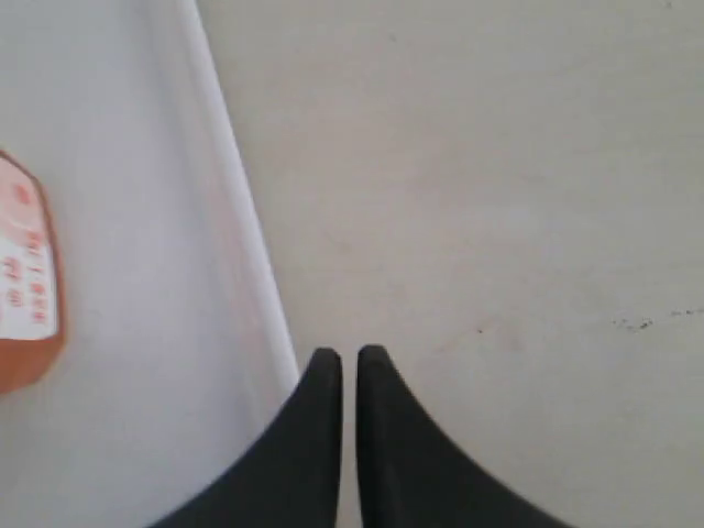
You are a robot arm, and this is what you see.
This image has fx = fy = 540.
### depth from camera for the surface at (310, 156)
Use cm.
I'd estimate 20.5 cm.

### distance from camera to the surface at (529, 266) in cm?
The camera is 18.7 cm from the surface at (529, 266).

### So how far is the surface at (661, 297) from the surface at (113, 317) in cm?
The distance is about 19.0 cm.

